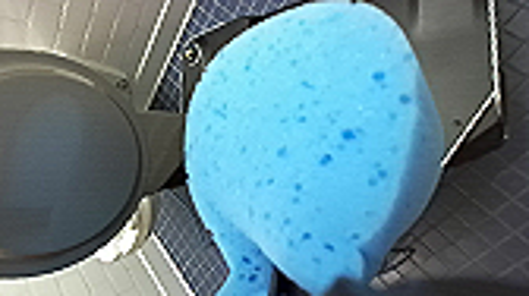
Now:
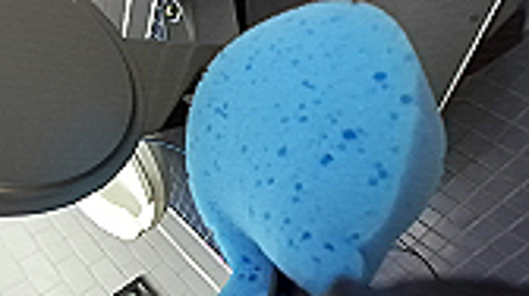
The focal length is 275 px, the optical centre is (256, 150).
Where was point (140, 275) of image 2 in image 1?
out of view
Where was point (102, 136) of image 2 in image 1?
[101, 209]
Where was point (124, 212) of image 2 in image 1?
hidden
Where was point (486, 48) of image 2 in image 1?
[467, 149]
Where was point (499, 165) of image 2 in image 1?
[477, 252]
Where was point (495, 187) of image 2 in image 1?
[472, 273]
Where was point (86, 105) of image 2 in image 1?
[94, 181]
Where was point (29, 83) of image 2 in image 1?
[51, 162]
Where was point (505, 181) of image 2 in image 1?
[481, 268]
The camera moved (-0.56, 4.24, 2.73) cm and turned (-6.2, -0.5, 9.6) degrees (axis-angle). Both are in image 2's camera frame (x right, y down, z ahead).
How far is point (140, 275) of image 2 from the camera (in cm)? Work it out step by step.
Same point in image 1: out of view, so can't triangulate
Estimated depth ≈ 113.0 cm
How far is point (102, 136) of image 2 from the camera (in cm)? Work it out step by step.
Same point in image 1: (101, 209)
Lens distortion: small
Without the rotation = (101, 209) rotated by (6.2, 0.5, -9.6) degrees = (117, 202)
Parallax in y = 202 - 136 = 66 px
Pixels from centre = 202 - 150 = 52 px
Depth = (focal length × move down - pixels from centre × move ahead) / parallax = (275 × 4.24 - 52 × 2.73) / 66 = (1166 - 141.96) / 66 = 1024.04 / 66 = 15.5 cm
